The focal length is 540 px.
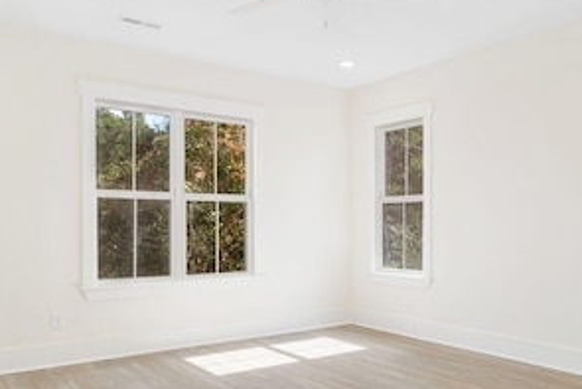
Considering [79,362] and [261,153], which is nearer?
[79,362]

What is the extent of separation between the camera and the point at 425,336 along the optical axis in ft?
17.3

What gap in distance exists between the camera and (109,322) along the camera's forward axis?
15.9 ft

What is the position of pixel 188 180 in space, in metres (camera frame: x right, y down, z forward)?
(-0.97, -0.12, 5.41)

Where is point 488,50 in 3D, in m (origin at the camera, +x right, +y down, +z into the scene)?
(1.82, -1.30, 4.86)

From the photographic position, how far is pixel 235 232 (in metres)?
5.68

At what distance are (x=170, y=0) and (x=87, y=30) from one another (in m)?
1.04

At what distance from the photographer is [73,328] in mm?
4692

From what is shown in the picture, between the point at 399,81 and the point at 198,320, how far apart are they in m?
3.25

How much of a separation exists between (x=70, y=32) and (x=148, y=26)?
0.71m

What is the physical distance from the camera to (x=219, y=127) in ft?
18.6

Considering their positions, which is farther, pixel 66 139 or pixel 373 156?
pixel 373 156

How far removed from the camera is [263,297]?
18.8ft

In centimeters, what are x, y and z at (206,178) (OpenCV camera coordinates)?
(-82, -14, 553)

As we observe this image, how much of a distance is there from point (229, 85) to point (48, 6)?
183cm

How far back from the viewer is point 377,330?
19.1 ft

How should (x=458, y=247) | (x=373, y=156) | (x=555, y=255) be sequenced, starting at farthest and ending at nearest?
(x=373, y=156)
(x=458, y=247)
(x=555, y=255)

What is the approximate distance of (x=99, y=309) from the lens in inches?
190

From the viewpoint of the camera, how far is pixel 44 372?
14.4 ft

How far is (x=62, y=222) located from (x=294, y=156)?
2.45 m

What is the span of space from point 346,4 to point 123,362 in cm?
340

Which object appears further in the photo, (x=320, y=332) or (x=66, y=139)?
(x=320, y=332)

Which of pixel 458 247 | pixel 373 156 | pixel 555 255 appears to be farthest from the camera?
pixel 373 156
